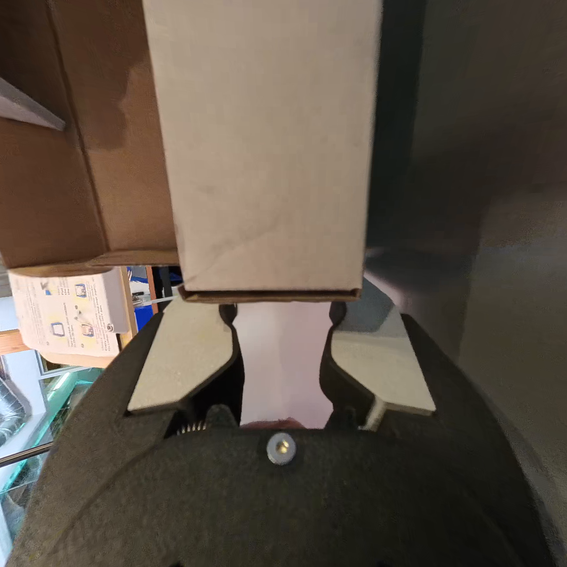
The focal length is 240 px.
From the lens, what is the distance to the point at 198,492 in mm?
43

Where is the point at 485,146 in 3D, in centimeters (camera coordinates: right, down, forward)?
(7.0, -4.7, 8.2)

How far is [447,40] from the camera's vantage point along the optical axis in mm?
87

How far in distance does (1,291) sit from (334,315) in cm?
414.5

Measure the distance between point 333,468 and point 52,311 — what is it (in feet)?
1.726

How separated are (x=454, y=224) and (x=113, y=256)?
185 mm

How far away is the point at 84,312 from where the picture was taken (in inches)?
14.66

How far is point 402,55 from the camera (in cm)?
10.2

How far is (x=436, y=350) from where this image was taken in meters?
0.075

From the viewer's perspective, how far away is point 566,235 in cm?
6.9

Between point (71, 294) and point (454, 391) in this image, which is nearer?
point (454, 391)

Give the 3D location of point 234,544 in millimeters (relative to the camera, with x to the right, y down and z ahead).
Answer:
(-8, 42, 38)

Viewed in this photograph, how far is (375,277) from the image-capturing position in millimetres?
131

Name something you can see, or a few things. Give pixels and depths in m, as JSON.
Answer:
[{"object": "printed leaflet", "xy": [67, 316], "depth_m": 0.386}, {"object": "white mailer box", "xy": [270, 153], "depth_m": 0.056}, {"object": "brown cardboard box", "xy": [61, 153], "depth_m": 0.140}]

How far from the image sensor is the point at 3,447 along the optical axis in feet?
9.001

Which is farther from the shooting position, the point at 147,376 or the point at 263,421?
the point at 263,421

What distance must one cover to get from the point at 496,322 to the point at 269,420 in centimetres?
30.8

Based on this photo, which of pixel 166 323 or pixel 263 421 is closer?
pixel 166 323
